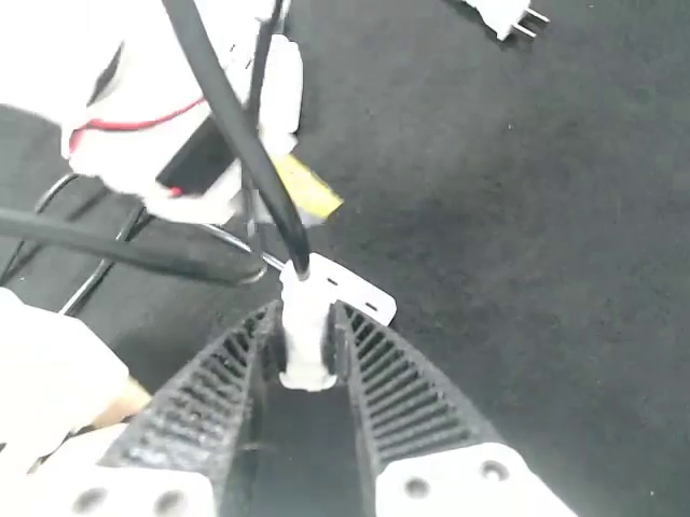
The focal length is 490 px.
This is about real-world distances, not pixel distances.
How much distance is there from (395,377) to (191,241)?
19.4 cm

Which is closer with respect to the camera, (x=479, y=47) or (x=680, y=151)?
(x=680, y=151)

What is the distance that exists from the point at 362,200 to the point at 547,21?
0.149 m

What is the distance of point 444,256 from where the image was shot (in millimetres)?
245

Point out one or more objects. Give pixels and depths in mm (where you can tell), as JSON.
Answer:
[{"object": "white plug", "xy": [304, 339], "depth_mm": 122}, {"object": "white block", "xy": [361, 301]}]

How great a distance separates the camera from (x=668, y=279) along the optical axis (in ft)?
0.742

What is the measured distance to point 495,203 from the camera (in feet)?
0.819

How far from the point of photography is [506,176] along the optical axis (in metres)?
0.253

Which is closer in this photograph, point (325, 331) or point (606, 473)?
point (325, 331)

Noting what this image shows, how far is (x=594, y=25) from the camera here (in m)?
0.273

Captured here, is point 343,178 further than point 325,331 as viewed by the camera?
Yes

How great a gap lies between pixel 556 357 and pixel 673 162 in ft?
0.378

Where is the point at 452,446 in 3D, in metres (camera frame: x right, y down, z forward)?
(0.019, 0.033, 0.083)

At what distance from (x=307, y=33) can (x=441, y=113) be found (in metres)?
0.100

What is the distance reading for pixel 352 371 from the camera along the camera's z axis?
0.339ft

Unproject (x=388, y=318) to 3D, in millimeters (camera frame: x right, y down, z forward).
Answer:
(24, 33, 238)

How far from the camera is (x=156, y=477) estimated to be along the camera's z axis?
73 mm

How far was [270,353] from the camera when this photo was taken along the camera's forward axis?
0.371 feet
